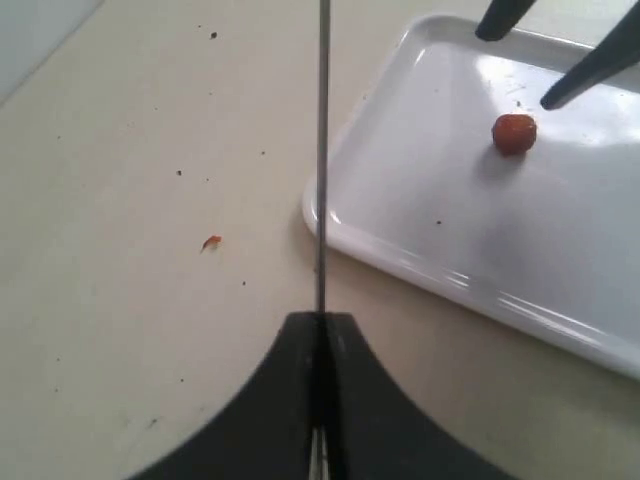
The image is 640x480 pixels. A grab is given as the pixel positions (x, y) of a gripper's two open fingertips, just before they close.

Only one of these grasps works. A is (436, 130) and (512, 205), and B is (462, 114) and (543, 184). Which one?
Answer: B

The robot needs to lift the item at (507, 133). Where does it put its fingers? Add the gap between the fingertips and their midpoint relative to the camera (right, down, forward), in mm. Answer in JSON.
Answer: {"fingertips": [[471, 131], [552, 153]], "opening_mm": 46, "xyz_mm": [112, -44, 287]}

